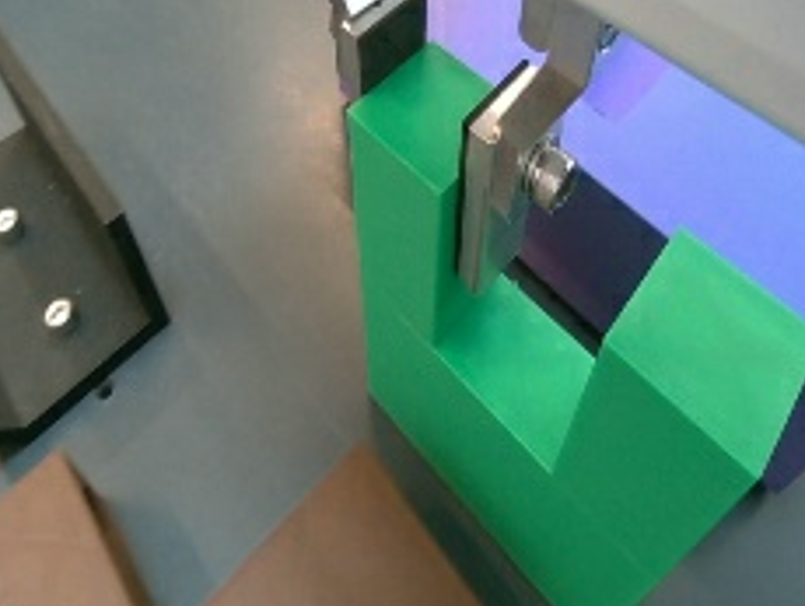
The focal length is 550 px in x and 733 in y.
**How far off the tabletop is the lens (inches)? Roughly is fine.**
Approximately 7 in

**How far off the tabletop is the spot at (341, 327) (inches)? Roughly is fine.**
Approximately 0 in

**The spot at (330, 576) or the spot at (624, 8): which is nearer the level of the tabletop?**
The spot at (330, 576)

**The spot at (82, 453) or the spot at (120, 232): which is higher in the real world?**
The spot at (120, 232)

